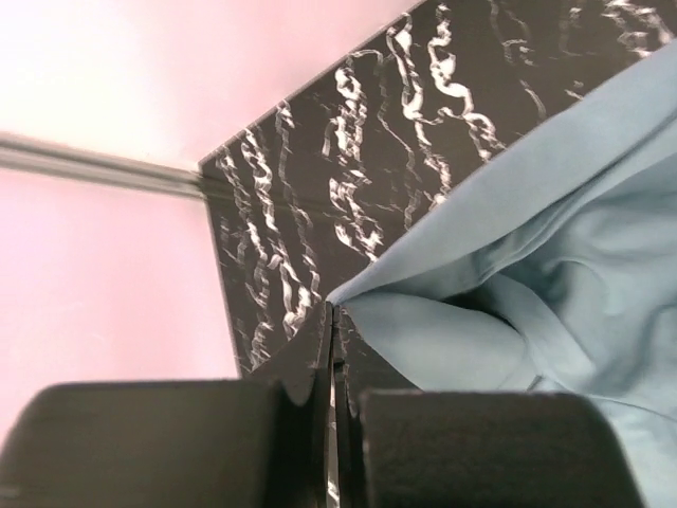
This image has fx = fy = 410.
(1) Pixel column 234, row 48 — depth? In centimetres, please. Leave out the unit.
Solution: 41.4
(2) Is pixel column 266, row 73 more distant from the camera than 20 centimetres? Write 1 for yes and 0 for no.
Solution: 1
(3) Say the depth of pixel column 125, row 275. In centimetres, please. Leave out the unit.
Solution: 51.7
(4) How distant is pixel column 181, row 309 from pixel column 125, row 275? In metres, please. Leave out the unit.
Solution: 0.086
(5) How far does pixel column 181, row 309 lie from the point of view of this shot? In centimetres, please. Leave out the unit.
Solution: 56.4
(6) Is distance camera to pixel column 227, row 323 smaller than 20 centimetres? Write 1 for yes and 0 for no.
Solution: 0
